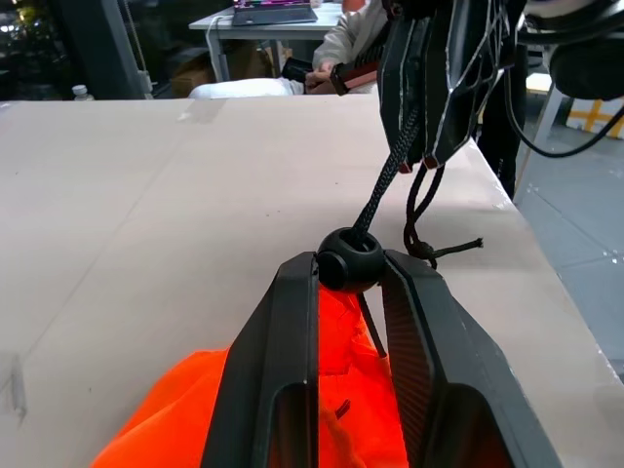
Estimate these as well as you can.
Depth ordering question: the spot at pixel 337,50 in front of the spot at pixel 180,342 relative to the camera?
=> no
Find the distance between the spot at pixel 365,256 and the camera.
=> Roughly 0.098 m.
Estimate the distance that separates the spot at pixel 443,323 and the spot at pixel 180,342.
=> 0.224 m
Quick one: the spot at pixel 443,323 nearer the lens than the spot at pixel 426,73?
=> yes
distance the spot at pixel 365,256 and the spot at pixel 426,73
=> Estimated: 0.049 m.
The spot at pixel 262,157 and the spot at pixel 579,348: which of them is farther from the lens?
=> The spot at pixel 262,157 is the more distant one.
